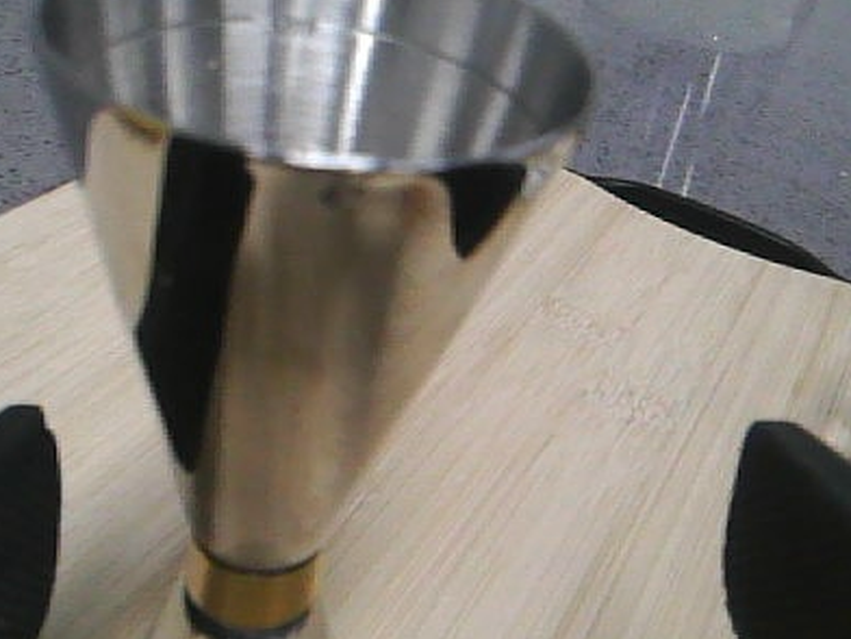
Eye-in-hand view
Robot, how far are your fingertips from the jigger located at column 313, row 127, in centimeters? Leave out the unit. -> 4.1
